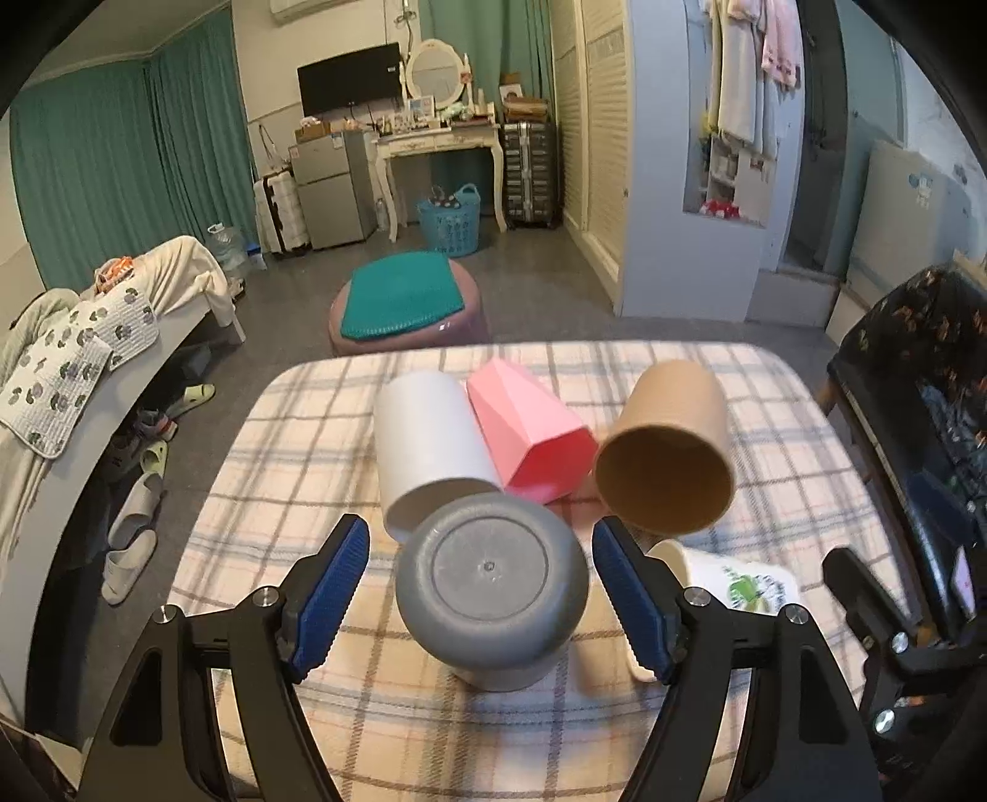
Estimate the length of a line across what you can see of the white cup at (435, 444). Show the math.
Physical size ~ 6.3 cm
Edges: (377, 468), (478, 428)
Size in the image = sqrt((478 - 377)**2 + (468 - 428)**2) = 109 px
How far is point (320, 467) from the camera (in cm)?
28.7
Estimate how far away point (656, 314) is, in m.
1.35
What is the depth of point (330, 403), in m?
0.34
